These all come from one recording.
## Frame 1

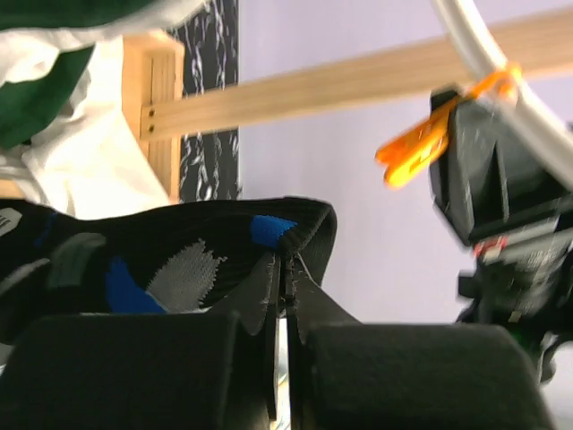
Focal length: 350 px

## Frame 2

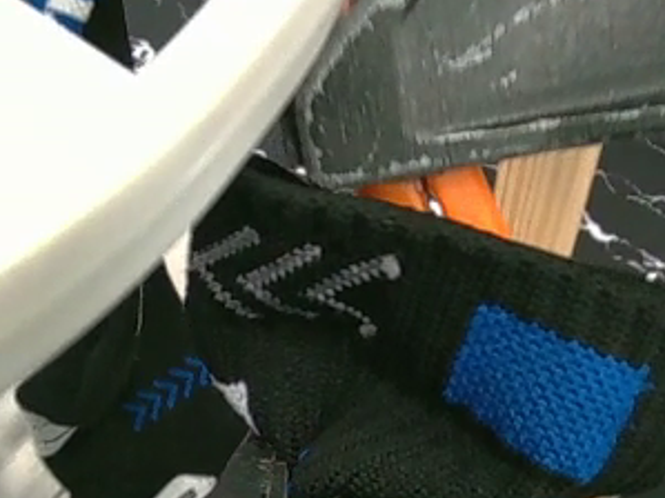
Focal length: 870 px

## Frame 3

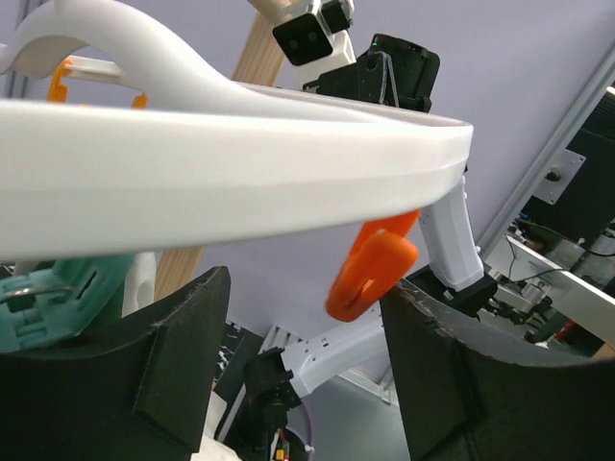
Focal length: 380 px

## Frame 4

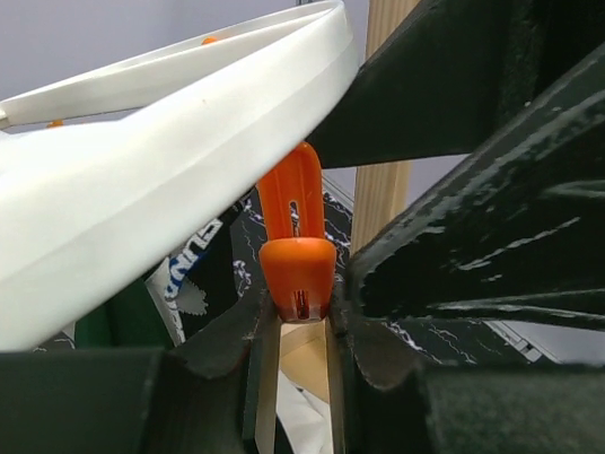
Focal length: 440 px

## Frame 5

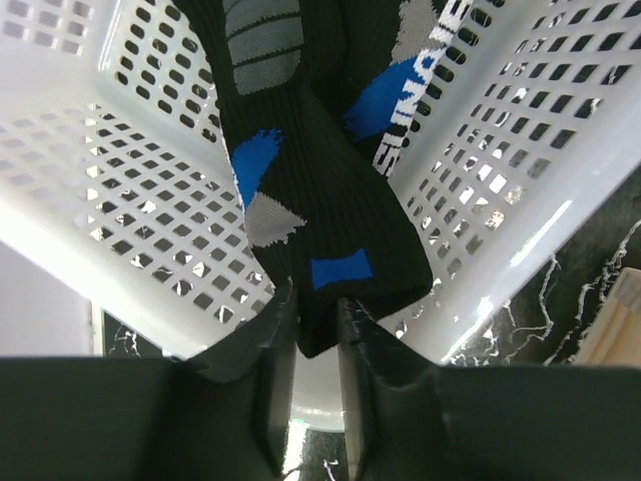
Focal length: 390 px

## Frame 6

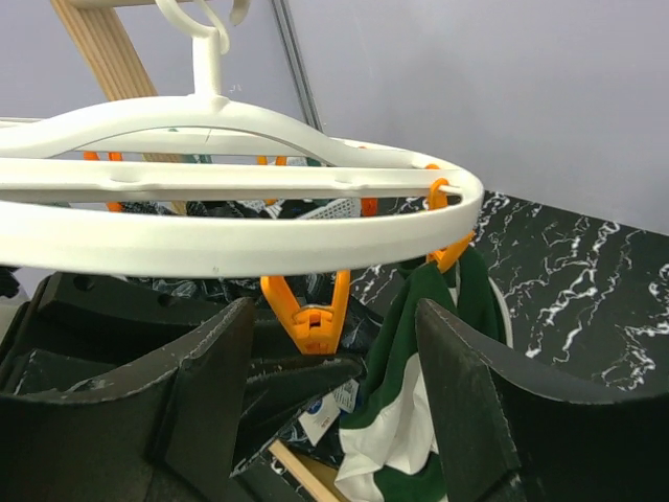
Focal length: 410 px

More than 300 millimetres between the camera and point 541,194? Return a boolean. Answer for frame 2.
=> True
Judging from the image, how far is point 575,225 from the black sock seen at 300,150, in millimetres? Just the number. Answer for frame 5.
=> 109
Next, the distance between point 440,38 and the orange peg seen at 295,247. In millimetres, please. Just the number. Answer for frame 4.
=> 79
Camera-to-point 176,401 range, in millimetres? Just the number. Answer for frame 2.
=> 363
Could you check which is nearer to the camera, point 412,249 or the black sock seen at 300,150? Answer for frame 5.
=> point 412,249
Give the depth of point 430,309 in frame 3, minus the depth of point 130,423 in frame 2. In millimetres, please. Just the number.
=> -250
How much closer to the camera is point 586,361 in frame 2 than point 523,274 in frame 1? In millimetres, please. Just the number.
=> 142
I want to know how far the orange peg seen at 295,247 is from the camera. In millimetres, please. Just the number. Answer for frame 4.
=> 111
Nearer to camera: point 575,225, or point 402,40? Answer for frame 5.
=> point 575,225
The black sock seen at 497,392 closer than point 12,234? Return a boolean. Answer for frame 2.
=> False
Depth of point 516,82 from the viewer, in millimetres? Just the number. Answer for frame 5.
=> 163
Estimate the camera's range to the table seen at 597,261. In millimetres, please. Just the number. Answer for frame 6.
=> 705
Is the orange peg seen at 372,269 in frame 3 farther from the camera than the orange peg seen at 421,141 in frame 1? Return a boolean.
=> False
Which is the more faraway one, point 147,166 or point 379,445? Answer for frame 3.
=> point 379,445
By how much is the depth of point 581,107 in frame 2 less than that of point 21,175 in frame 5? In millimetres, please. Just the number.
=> 61
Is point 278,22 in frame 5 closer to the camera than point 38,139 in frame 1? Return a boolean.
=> True
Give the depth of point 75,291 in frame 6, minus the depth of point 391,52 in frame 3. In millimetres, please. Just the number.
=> -184
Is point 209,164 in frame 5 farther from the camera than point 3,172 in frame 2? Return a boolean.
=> True
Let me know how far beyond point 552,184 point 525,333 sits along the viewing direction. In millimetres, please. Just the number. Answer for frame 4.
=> 585
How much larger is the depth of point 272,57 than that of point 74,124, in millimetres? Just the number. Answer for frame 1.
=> 379
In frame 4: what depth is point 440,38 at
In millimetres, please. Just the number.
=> 132
